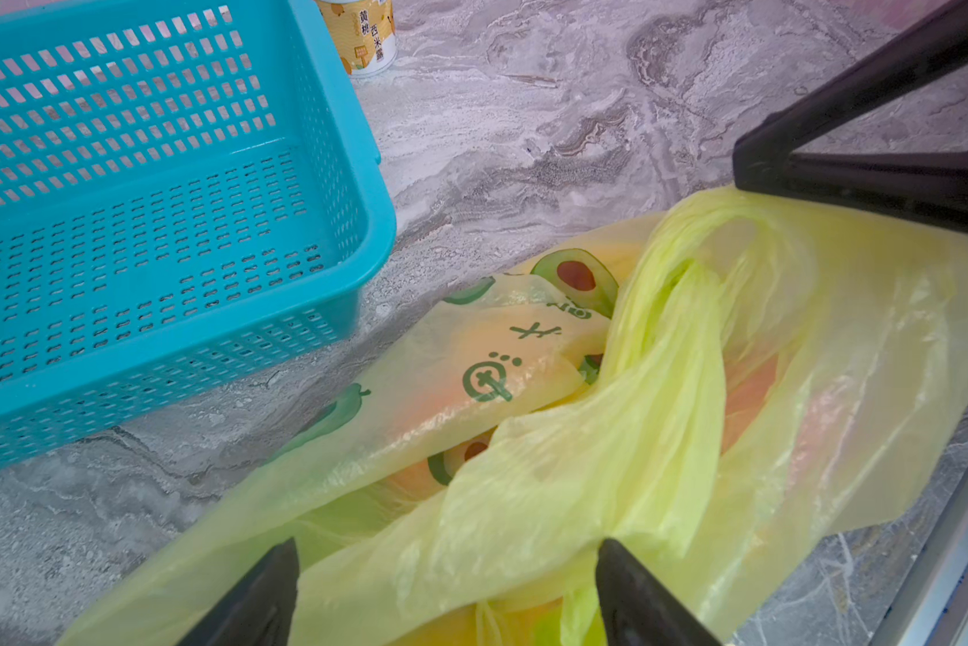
(1) by how far is the can above or below the gripper axis in the wrist cam image
Reply in plain English.
Solution: From the hand camera's perspective, the can is offset from the gripper centerline by 15.6 centimetres up.
(2) gripper to the can: go left or go right? Reply in plain English.
Solution: For alignment with the can, the direction of travel is left.
(3) What planar move lines the claw up with the fruit near (x=568, y=267), no forward motion? Reply in plain English.
Solution: Aiming the tool tip at the fruit near (x=568, y=267) without moving forward requires 7.1 centimetres to the right and 2.3 centimetres up.
(4) Camera distance of the can? Reply in plain English.
Solution: From the viewpoint of this photo, the can is 35.4 centimetres away.
